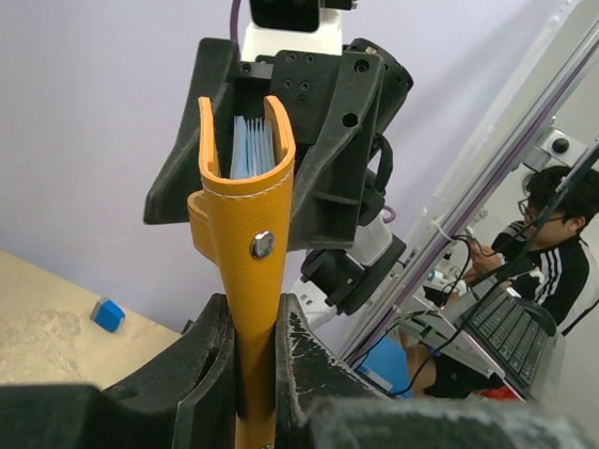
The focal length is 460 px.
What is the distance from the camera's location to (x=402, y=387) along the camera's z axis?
104.8 cm

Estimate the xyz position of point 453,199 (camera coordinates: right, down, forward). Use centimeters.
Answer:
(25.3, -4.1, 76.5)

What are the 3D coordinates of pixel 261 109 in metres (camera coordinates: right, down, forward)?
(-0.023, -0.069, 0.275)

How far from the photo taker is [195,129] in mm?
221

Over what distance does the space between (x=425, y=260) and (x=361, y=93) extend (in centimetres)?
59.6

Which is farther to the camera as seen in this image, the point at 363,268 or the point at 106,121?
the point at 106,121

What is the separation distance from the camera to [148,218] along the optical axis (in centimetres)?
18.9

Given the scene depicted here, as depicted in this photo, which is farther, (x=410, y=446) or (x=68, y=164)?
(x=68, y=164)

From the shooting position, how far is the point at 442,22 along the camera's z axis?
28.59 inches

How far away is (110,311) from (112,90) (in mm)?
369

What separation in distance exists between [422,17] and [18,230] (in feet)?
2.575

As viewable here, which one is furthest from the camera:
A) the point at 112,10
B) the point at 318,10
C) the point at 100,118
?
the point at 100,118

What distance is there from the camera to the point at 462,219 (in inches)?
29.54

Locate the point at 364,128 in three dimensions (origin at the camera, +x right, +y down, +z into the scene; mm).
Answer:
(34, -50, 240)

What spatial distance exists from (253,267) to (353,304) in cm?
51.8

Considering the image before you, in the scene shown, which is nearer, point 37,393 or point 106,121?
point 37,393

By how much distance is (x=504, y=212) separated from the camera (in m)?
1.681

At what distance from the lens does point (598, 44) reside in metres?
0.633

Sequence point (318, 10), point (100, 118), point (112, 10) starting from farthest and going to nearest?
point (100, 118) > point (112, 10) > point (318, 10)

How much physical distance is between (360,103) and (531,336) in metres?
0.694

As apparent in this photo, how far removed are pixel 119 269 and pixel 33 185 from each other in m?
0.208

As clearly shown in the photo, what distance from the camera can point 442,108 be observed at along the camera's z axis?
2.553ft

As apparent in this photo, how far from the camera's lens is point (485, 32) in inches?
28.89
